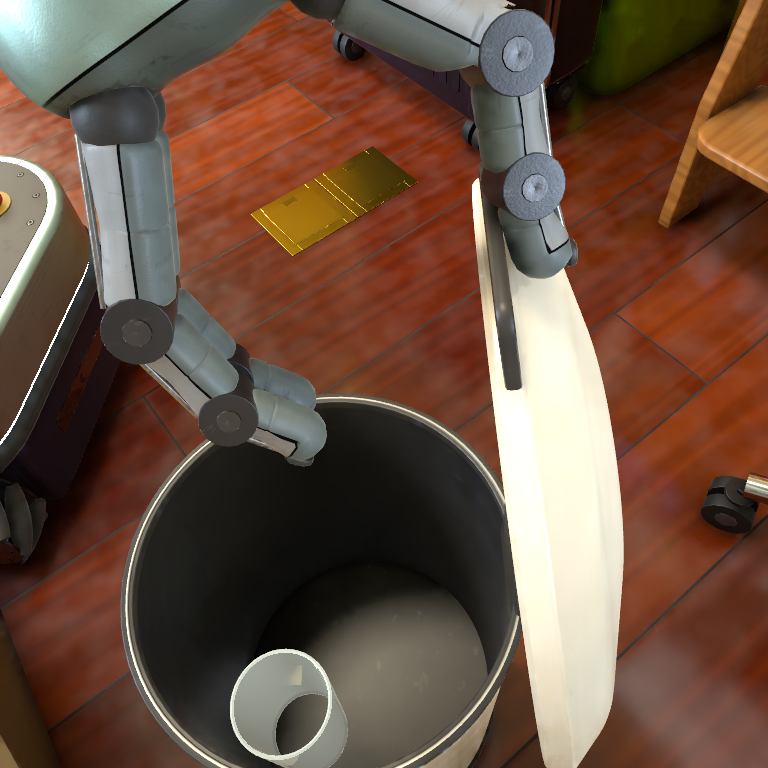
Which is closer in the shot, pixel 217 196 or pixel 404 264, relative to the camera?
pixel 404 264

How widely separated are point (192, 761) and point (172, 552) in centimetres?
31.8

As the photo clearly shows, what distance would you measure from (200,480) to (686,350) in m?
0.68

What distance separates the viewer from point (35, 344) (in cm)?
74.7

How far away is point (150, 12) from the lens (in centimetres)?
14.4

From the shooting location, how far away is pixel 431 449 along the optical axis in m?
0.51

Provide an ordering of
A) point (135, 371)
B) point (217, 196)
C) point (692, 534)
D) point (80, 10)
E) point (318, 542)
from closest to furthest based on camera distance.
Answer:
1. point (80, 10)
2. point (318, 542)
3. point (692, 534)
4. point (135, 371)
5. point (217, 196)

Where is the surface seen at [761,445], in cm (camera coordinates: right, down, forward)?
(44.4, 7.2, 83.8)

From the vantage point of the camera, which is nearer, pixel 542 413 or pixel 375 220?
pixel 542 413

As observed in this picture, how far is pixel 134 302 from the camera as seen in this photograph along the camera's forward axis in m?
0.17

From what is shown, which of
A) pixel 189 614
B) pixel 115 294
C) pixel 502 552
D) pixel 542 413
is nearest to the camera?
pixel 115 294

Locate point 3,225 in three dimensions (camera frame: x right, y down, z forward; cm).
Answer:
(-41.1, -17.1, 77.0)

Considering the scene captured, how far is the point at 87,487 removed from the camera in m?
0.87

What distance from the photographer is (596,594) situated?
0.22 m

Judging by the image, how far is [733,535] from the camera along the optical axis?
781 mm

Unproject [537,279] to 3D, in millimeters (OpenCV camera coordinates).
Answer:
(50, -34, 230)

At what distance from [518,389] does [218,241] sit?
95.7 cm

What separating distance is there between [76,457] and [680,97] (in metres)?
1.10

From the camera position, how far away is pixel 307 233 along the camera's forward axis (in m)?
1.08

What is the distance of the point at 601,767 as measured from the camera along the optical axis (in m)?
0.67

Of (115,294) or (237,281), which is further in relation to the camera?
(237,281)

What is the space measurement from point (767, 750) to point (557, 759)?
56.2 centimetres

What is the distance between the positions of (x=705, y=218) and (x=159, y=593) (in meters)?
0.93
